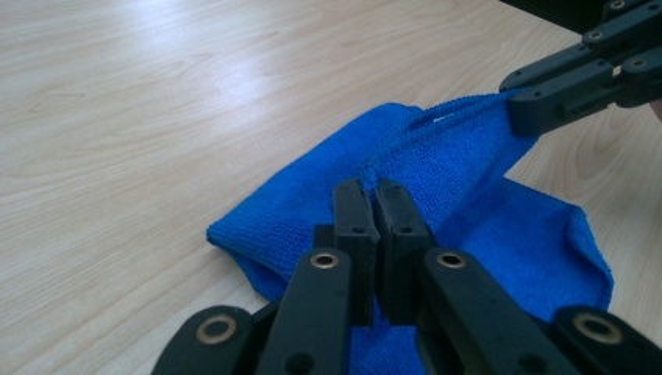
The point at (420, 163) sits 0.119 m from the camera.
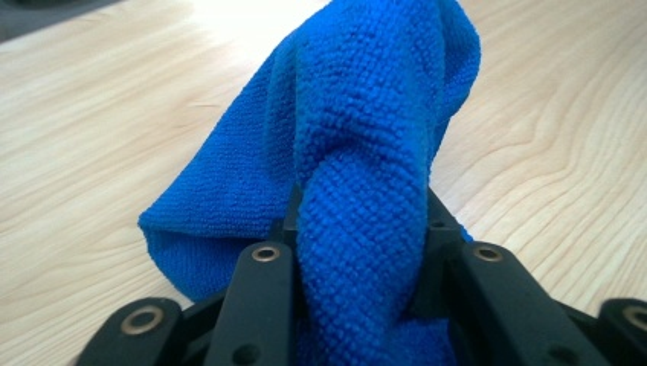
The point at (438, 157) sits 0.205 m from the camera.
